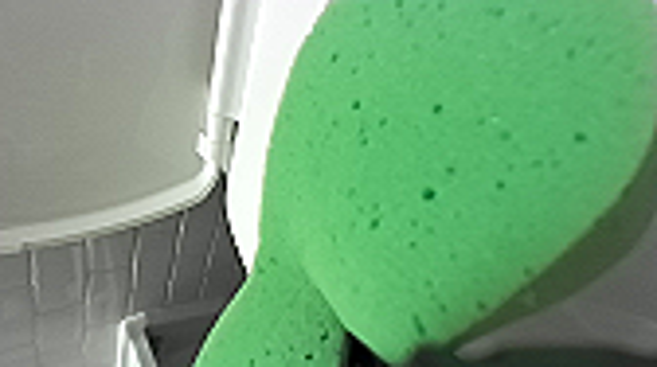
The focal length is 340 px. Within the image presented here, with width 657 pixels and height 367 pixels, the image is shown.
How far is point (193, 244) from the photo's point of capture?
2.478ft

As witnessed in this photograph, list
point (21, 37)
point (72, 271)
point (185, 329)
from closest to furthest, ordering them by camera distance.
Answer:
point (21, 37), point (72, 271), point (185, 329)

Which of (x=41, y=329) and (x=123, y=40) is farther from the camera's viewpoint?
(x=41, y=329)

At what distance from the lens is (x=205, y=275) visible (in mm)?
833

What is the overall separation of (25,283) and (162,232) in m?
0.23

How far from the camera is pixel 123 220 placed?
29.2 cm

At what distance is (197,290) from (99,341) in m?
0.23

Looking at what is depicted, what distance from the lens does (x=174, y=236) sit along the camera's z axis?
71.3 cm

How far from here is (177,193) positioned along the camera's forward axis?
0.30 m

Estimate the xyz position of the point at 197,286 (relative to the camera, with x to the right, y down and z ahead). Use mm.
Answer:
(-301, 249, 843)

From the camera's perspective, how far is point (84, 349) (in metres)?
0.76

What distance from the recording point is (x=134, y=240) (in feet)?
2.18

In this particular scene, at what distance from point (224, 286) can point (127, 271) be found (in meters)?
0.27

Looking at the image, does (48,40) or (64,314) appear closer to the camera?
(48,40)

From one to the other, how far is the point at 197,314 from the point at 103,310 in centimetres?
21.1

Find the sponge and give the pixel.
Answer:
[439, 165]

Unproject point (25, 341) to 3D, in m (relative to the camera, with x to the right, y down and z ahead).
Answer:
(-0.575, 0.304, 0.663)

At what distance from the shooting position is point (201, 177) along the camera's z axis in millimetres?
308
